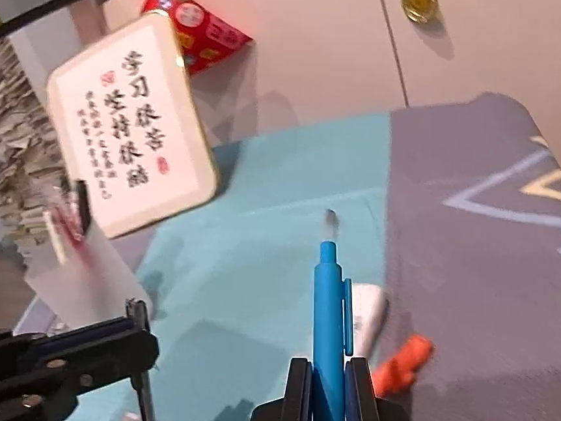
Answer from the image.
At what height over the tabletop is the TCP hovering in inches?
About 3.4 inches.
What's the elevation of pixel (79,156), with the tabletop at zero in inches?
About 4.2 inches.
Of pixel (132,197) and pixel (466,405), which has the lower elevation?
Pixel (466,405).
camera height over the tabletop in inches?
About 7.8 inches.
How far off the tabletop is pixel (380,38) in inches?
About 2.3 inches.
